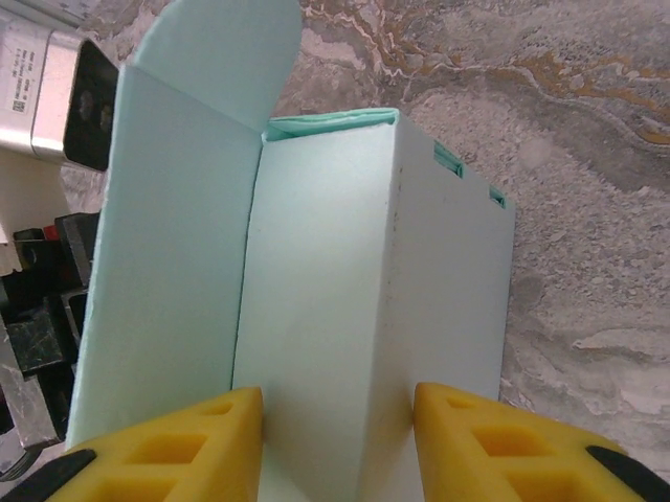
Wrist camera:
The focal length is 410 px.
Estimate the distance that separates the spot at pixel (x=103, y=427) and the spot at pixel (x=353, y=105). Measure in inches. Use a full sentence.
The spot at pixel (x=103, y=427) and the spot at pixel (x=353, y=105) are 7.8 inches apart.
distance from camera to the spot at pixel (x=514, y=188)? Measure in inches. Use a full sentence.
The distance between the camera and the spot at pixel (x=514, y=188) comes out to 6.5 inches.
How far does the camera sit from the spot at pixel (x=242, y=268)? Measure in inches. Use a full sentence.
The spot at pixel (x=242, y=268) appears at a camera distance of 3.8 inches.
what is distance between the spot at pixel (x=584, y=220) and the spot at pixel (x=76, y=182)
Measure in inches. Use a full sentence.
Taking depth into account, the spot at pixel (x=584, y=220) and the spot at pixel (x=76, y=182) are 22.5 inches apart.
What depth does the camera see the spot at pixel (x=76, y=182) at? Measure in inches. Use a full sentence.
In camera coordinates, the spot at pixel (x=76, y=182) has a depth of 20.5 inches.
